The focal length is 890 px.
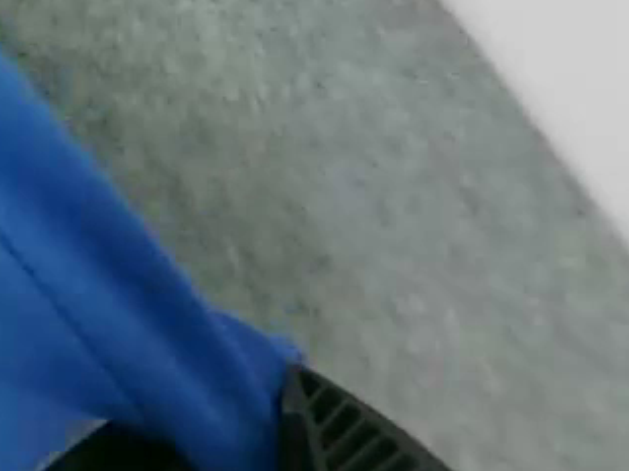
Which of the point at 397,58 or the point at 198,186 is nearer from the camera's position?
the point at 198,186

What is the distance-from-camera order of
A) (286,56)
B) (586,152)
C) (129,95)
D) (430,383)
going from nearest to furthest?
(129,95) < (286,56) < (430,383) < (586,152)

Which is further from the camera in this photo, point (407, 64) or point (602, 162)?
point (602, 162)

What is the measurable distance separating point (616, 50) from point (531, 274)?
120 mm

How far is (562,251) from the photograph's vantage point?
18.98 inches

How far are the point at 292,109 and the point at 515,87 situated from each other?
0.149 metres

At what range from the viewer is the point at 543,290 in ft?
1.542

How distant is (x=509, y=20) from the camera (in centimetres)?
43.5

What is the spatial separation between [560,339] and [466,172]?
0.366ft

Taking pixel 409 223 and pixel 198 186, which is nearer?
pixel 198 186

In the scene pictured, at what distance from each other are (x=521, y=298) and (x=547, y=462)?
3.42 inches

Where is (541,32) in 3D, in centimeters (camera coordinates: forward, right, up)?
(43.2, 11.0, 9.9)

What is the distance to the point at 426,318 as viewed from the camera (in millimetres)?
415

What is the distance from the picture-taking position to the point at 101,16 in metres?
0.320

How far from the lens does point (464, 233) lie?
434 millimetres

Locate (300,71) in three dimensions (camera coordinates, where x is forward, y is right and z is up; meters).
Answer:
(0.375, -0.006, 0.069)

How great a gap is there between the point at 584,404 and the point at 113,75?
0.313 meters

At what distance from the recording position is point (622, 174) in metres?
0.484

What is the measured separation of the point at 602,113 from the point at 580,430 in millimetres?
171

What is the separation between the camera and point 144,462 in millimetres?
110

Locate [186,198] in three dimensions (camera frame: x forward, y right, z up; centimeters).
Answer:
(33.7, -4.9, 1.4)

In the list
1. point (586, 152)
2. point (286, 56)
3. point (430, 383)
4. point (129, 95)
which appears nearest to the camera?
point (129, 95)

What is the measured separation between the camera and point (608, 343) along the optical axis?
50.3 cm
